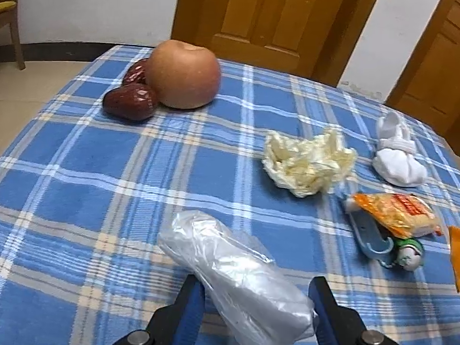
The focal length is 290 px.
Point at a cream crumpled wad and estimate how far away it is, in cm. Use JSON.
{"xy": [308, 161], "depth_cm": 20.1}
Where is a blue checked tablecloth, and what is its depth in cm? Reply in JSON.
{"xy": [75, 198], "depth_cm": 17.0}
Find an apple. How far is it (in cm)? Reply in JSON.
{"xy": [184, 74], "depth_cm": 22.9}
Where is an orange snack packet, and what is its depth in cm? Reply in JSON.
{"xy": [396, 215], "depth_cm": 20.0}
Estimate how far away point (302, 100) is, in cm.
34.5
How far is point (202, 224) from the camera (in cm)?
10.9
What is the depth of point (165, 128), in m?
0.241
